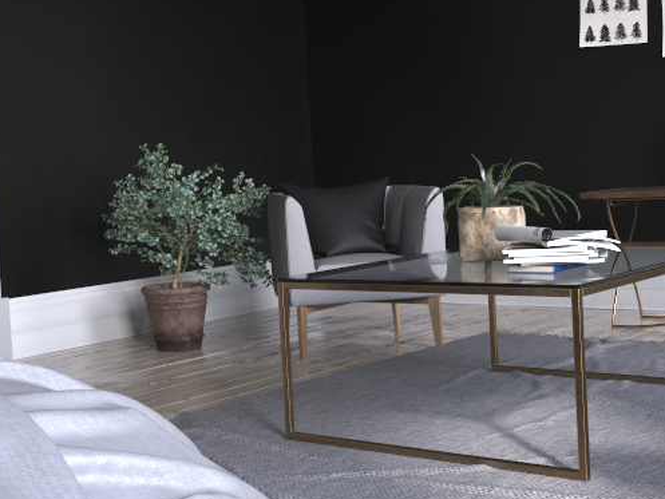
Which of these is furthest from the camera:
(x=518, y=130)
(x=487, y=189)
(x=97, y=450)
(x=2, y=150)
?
(x=518, y=130)

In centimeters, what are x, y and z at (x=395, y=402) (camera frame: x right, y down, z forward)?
(24, 59, 468)

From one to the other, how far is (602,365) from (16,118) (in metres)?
3.26

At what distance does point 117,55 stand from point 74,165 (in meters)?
0.74

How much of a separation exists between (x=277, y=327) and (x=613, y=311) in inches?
74.5

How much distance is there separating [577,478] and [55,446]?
2270 mm

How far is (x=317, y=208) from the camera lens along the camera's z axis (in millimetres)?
6160

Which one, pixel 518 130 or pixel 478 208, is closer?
pixel 478 208

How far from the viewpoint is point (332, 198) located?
6189 mm

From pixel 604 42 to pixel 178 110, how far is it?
2542 millimetres

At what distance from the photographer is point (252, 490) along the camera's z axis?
174 cm

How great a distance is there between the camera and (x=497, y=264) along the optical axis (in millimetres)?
4189

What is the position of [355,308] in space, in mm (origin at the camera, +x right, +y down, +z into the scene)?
(142, 381, 7747)

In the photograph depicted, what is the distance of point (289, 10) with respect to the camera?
8.17m

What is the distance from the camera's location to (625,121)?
702 centimetres

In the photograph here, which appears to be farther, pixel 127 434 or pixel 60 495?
pixel 127 434

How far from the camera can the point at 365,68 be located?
8.04 meters

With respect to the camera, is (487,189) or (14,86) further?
(14,86)

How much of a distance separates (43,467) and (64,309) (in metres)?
5.18

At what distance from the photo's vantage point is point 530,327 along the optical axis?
258 inches

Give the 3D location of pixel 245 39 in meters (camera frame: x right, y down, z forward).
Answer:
(-0.57, -1.39, 7.79)

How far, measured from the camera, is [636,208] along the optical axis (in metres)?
6.65

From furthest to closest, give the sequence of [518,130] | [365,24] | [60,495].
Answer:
[365,24] → [518,130] → [60,495]
